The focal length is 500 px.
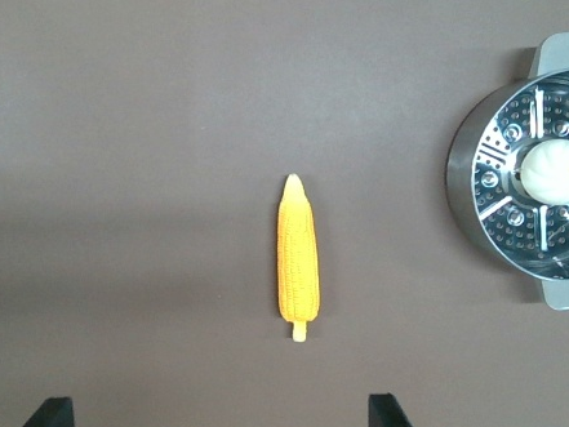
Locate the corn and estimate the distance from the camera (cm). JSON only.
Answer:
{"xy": [298, 257], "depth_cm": 60.7}

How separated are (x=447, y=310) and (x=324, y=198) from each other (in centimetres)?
21.9

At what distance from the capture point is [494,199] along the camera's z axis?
25.53 inches

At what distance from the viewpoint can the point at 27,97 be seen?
0.607 metres

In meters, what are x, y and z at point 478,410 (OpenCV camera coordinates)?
(0.261, 0.267, 0.681)

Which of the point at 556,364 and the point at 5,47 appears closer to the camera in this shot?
the point at 5,47

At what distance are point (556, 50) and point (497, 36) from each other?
0.072 metres

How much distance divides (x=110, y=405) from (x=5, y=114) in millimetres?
407

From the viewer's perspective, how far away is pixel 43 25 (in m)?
0.597

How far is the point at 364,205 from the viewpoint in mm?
641

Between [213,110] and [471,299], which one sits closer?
[213,110]

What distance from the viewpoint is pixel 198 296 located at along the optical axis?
0.647 meters

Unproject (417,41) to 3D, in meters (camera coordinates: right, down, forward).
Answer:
(0.161, -0.208, 0.618)

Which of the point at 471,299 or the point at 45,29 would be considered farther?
the point at 471,299

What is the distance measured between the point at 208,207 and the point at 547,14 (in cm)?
47.5

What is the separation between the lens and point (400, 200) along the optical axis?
2.107ft

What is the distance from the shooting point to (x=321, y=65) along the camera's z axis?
61.7 cm

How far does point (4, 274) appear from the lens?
63.3cm
